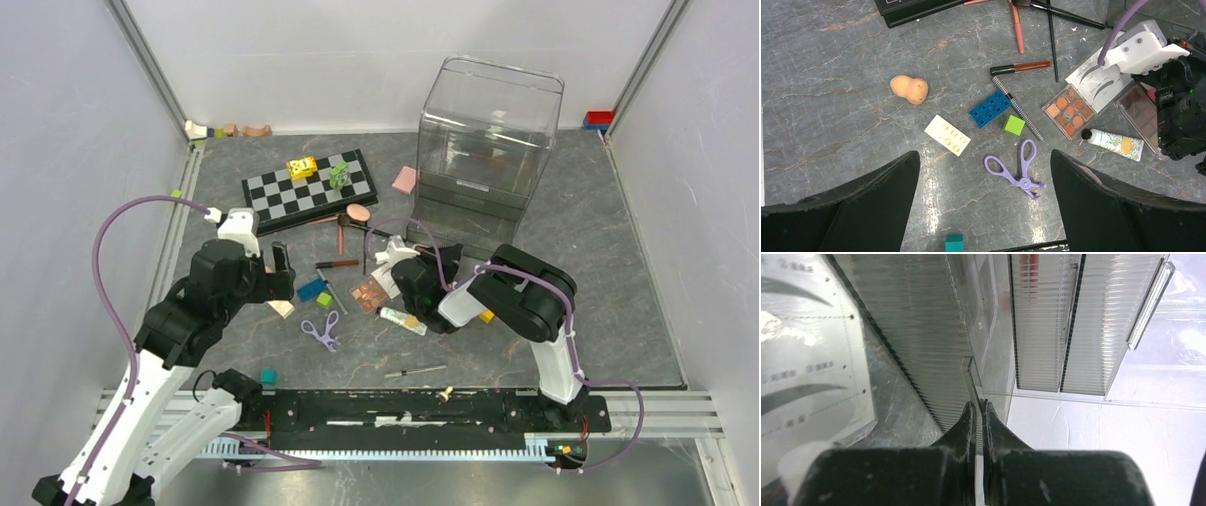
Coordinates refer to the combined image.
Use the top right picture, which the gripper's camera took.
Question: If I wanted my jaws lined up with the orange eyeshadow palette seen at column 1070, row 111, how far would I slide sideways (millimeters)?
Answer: right 140 mm

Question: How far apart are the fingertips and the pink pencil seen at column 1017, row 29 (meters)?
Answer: approx. 0.293 m

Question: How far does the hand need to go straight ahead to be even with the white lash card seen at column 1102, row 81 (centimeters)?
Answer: approx. 22.7 cm

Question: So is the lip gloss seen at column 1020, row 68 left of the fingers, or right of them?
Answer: right

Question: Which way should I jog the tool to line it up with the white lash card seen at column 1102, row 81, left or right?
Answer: right

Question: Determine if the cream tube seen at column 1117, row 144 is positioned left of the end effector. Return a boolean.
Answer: false

